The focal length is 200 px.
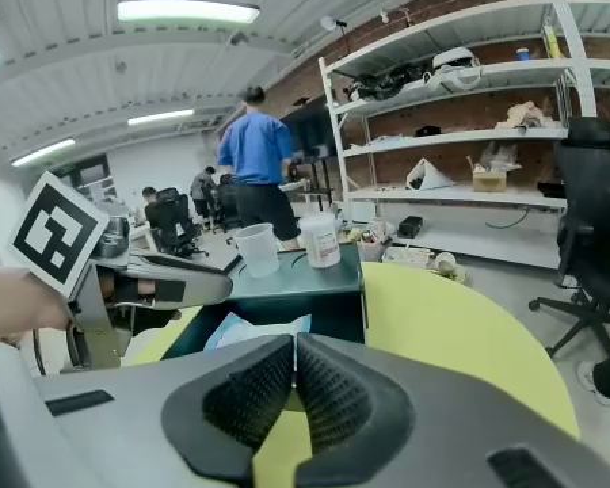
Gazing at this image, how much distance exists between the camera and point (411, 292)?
0.34 metres

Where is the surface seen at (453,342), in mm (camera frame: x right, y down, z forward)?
(192, 128, 222)

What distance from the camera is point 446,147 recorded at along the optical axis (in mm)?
1741

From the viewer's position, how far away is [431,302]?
0.30 metres

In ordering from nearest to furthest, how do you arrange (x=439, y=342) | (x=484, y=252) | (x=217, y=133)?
(x=439, y=342) < (x=484, y=252) < (x=217, y=133)

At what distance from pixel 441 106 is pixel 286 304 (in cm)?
241.2

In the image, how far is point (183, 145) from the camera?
4517mm

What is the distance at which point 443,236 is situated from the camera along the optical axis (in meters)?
1.72

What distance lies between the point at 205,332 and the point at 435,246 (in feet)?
6.06

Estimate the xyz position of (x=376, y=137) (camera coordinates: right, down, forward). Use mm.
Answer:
(876, -1283, 2260)

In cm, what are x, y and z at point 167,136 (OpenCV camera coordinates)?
(-338.3, -265.4, 408.6)

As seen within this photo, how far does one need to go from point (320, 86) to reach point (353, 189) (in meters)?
1.66

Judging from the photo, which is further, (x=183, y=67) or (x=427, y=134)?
(x=183, y=67)

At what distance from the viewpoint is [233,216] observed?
3335mm

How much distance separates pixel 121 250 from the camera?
137 mm

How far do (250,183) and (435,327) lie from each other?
1365 mm

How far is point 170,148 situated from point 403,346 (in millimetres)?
6008

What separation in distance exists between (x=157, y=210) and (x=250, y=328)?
9.414 ft

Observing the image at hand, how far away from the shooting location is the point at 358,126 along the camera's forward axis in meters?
2.32

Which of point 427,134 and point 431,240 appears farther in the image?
point 431,240

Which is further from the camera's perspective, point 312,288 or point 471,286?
point 471,286

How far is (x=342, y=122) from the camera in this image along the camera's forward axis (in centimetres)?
195.2

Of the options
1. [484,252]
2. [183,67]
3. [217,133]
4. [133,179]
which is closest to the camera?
[484,252]
